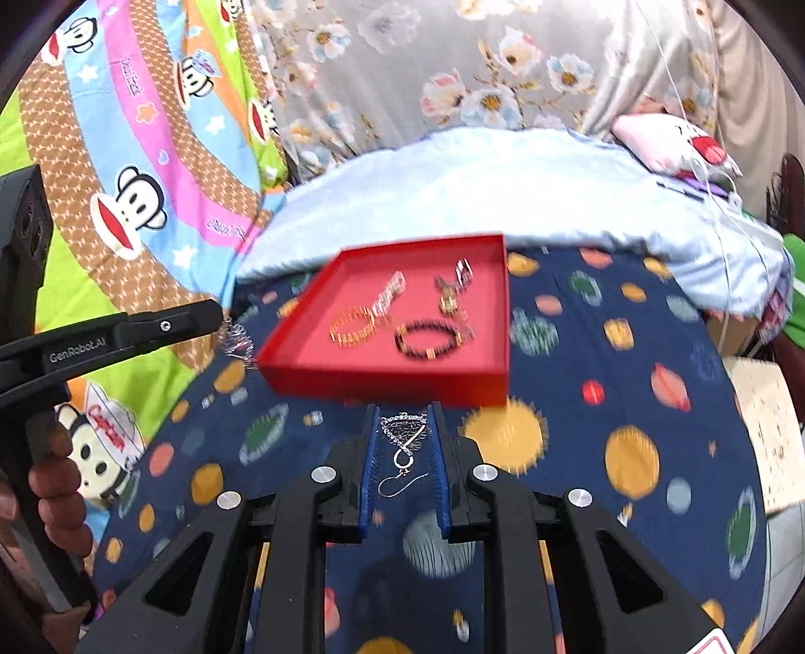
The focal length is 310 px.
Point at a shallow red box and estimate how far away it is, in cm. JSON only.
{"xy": [454, 376], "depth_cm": 22.8}
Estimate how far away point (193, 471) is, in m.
0.261
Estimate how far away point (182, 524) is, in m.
0.211
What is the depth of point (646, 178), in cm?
53.3
